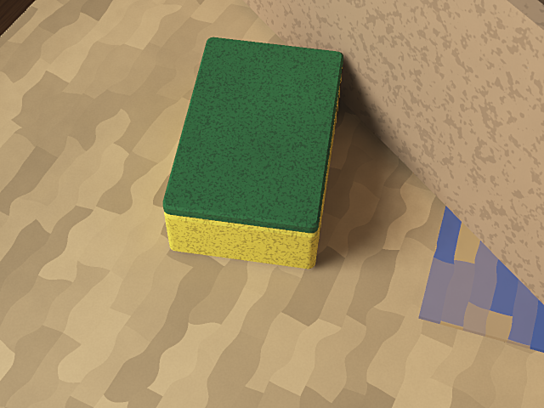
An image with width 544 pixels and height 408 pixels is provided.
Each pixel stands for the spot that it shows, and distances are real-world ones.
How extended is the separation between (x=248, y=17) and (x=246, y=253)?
149 millimetres

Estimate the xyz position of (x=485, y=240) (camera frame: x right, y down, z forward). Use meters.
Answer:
(0.091, 0.016, 0.380)

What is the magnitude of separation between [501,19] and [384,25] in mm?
71

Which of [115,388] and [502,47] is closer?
[502,47]

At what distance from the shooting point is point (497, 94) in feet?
1.063

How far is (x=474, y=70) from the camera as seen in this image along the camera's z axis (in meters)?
0.329

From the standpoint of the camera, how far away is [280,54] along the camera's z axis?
1.315ft

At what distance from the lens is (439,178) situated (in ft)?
1.270

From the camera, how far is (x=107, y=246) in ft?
1.256

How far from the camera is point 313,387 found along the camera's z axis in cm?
34.7

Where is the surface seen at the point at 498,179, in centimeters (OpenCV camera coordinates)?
(8.9, -1.0, 35.0)

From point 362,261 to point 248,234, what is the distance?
53mm

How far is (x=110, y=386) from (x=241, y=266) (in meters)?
0.074

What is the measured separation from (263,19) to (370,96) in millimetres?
87

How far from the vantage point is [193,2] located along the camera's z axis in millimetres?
470

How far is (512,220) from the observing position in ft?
1.167

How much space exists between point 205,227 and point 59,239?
0.228ft

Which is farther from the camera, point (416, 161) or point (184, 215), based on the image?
point (416, 161)

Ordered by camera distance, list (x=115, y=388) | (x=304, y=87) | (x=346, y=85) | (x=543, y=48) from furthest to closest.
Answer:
(x=346, y=85) > (x=304, y=87) > (x=115, y=388) > (x=543, y=48)

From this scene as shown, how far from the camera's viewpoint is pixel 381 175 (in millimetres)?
406

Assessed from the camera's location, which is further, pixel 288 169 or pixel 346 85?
pixel 346 85

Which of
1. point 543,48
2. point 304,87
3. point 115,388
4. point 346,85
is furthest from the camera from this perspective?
point 346,85

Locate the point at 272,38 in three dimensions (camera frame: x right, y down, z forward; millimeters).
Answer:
(0, -84, 455)
